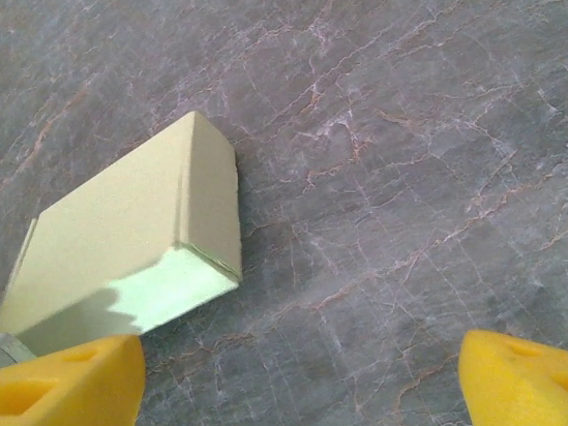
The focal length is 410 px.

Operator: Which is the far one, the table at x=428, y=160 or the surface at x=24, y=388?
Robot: table at x=428, y=160
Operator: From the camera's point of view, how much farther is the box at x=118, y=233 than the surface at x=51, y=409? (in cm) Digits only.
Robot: 14.9
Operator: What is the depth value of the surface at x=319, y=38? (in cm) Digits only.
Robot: 25.4
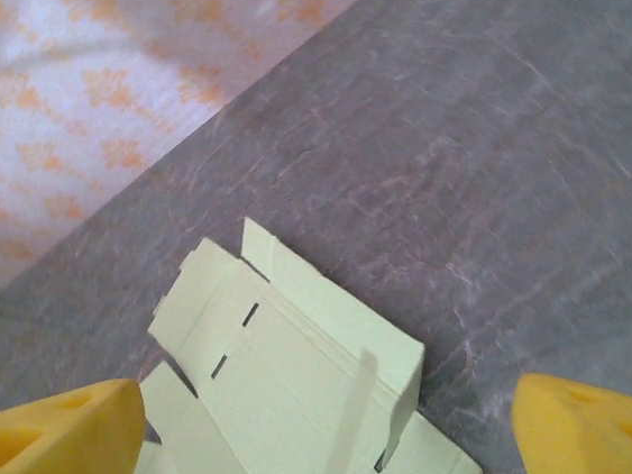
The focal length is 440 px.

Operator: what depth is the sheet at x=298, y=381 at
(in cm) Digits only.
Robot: 27.7
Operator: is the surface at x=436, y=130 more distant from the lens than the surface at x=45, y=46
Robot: No
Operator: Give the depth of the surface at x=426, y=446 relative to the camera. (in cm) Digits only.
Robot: 21.2
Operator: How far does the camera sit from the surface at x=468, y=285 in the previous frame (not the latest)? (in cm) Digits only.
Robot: 18.3
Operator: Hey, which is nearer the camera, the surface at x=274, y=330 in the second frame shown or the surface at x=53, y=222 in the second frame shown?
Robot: surface at x=274, y=330 in the second frame shown
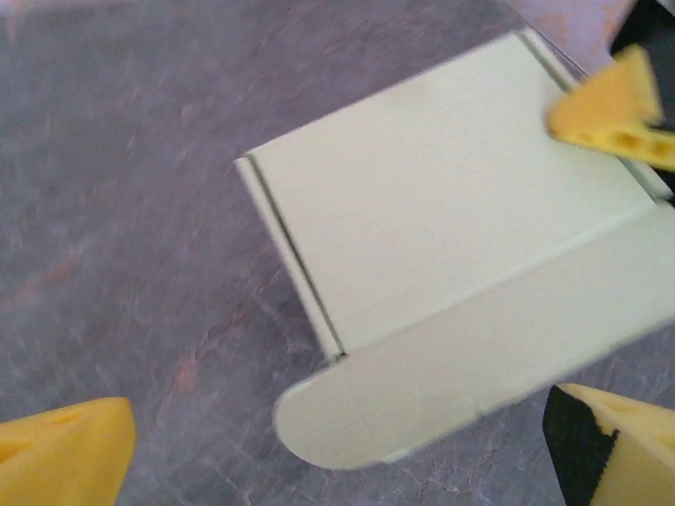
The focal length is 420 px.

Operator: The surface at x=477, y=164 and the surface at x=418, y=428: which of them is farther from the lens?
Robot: surface at x=477, y=164
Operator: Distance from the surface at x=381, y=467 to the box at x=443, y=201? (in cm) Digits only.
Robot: 15.7
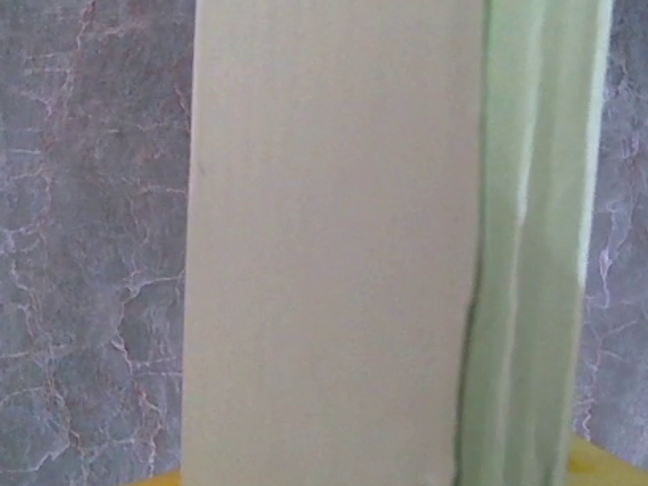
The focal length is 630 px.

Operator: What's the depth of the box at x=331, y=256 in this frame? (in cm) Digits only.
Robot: 6.0
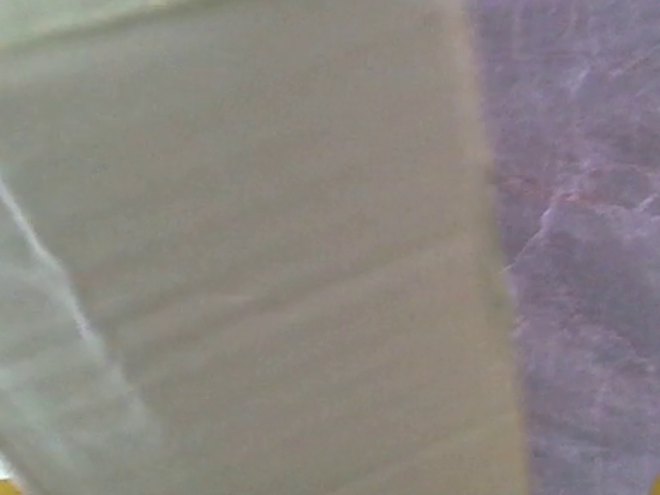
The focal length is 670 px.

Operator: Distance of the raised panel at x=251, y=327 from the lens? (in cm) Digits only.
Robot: 5.1
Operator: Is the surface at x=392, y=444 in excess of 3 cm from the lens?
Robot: Yes
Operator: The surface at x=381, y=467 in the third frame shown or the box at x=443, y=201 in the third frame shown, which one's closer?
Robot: box at x=443, y=201 in the third frame shown
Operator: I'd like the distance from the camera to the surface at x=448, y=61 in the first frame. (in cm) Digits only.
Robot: 20.9
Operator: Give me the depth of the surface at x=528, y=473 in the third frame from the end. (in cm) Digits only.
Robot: 25.4
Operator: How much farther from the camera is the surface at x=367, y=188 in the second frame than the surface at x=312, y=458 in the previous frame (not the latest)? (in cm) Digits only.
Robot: 24.3
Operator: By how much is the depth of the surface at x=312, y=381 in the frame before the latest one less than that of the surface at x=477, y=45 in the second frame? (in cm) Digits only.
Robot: 23.1
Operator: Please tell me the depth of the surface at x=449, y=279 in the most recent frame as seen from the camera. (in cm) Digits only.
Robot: 5.5
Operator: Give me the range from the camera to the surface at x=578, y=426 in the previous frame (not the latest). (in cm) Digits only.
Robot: 15.7
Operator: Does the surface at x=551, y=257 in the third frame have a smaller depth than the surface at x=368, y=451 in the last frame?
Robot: No
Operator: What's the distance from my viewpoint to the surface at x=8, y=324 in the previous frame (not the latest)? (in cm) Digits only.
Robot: 17.3
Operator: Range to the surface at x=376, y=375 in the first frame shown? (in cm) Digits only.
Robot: 19.5
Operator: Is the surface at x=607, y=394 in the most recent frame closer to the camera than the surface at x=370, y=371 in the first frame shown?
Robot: No
